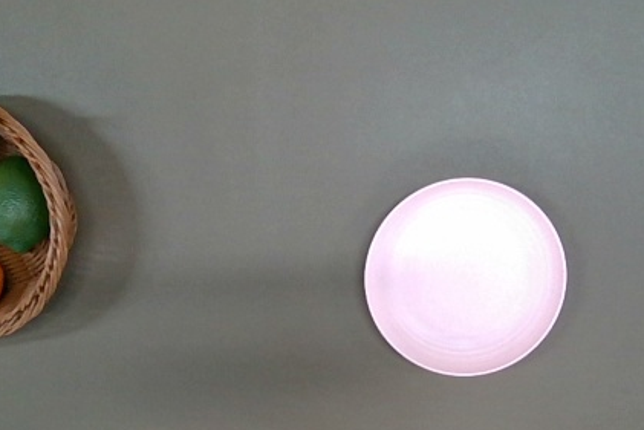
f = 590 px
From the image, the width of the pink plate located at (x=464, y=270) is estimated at 0.198 metres.
